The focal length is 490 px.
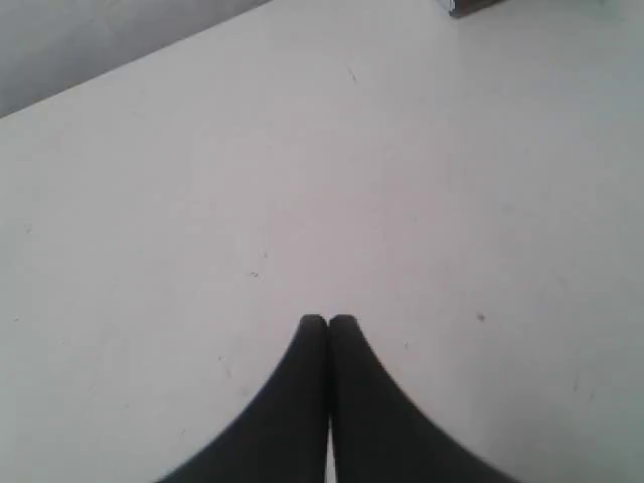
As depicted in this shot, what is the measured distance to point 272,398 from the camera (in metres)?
0.08

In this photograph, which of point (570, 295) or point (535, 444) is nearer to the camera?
point (535, 444)

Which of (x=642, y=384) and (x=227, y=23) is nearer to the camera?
(x=642, y=384)

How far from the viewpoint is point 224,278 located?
0.33 meters

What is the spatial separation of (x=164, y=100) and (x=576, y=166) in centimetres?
42.0

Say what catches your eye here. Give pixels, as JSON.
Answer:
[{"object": "box", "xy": [473, 7]}]

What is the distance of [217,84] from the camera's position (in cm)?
53.4

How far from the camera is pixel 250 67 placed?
21.19 inches

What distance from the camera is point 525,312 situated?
249mm

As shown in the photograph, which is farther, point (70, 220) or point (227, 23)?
point (227, 23)

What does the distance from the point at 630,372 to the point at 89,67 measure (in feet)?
2.25

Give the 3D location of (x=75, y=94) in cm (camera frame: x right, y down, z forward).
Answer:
(-31.4, -16.1, 64.3)

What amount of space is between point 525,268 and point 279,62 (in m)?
0.35

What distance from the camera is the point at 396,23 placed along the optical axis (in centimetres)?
49.7

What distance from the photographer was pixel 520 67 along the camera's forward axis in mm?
382

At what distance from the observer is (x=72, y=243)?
409 millimetres

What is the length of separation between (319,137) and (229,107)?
0.13m

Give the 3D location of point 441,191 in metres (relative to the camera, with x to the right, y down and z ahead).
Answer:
(0.078, -0.018, 0.321)
